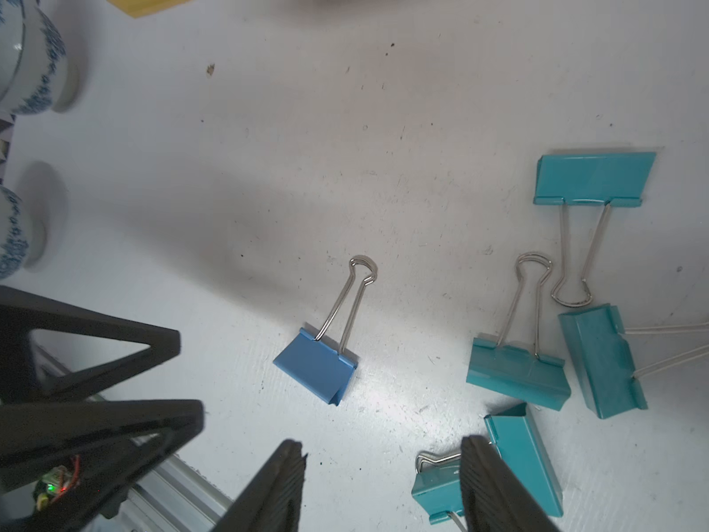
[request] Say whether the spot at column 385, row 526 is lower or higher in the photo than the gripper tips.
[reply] lower
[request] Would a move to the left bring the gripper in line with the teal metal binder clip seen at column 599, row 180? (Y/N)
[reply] N
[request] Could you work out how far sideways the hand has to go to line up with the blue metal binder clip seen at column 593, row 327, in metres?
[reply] right by 0.120 m
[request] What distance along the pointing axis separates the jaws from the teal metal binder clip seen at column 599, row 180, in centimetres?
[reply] 9.9 cm
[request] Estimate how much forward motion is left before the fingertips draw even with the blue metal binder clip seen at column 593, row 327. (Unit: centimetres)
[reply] 6.5 cm
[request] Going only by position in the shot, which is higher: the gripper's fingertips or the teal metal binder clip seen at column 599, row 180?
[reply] the teal metal binder clip seen at column 599, row 180
